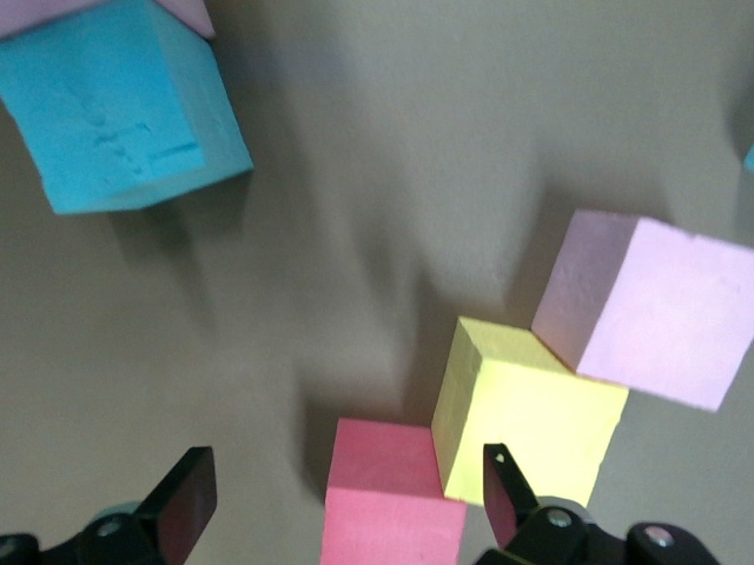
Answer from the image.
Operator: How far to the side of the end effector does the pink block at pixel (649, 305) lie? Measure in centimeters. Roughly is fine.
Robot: 11 cm to the right
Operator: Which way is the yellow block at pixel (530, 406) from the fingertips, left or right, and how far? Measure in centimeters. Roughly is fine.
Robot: 7 cm to the right
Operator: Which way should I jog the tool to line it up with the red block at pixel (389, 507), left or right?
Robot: Right
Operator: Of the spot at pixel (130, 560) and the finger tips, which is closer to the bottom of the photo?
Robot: The spot at pixel (130, 560)
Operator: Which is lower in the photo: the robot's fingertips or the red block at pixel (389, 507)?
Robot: The red block at pixel (389, 507)
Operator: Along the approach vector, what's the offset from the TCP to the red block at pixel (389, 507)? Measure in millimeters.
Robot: About 19 mm
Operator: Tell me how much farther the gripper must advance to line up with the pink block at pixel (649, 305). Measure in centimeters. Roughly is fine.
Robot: About 1 cm
